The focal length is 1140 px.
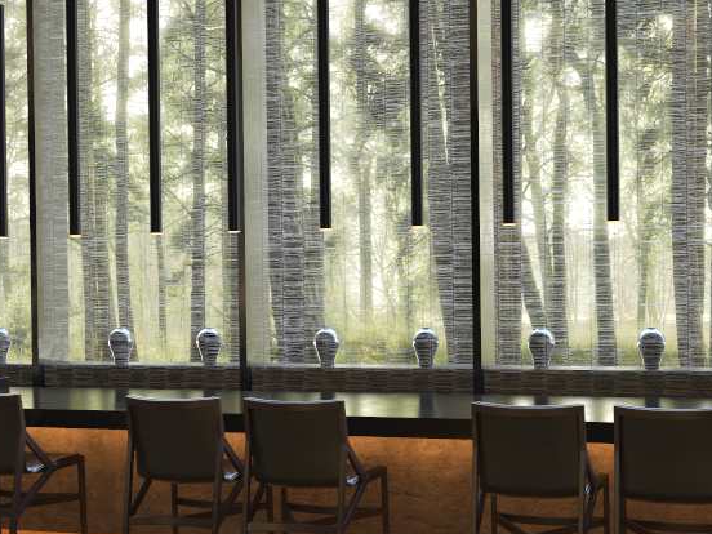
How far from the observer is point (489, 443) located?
460 centimetres

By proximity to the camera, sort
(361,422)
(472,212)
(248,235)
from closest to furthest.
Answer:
(361,422) < (472,212) < (248,235)

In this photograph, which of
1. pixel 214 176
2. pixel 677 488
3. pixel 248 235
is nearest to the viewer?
pixel 677 488

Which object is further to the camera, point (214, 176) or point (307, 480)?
point (214, 176)

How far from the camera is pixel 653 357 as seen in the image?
638cm

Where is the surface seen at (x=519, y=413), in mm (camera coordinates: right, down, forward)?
(645, 580, 4472)

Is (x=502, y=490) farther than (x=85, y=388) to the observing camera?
No

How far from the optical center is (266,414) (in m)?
4.91

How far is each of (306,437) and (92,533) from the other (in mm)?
1852

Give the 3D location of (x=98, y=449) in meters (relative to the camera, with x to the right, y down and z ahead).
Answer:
(-1.35, 0.96, 6.10)

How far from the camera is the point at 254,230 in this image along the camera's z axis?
23.9 ft

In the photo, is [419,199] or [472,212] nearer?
[419,199]

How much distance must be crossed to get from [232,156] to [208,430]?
1.51m

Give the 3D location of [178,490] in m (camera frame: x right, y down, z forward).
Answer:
(-0.91, 1.15, 5.94)

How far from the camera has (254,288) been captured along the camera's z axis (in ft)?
23.8

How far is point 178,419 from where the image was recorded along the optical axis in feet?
16.6

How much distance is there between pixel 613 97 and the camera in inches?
204

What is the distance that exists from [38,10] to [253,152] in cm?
180

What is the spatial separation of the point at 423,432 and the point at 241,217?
2.49 metres

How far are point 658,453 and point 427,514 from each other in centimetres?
147

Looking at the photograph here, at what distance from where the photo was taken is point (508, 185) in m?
5.36

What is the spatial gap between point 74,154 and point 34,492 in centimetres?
181

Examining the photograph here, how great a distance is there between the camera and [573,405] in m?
4.44
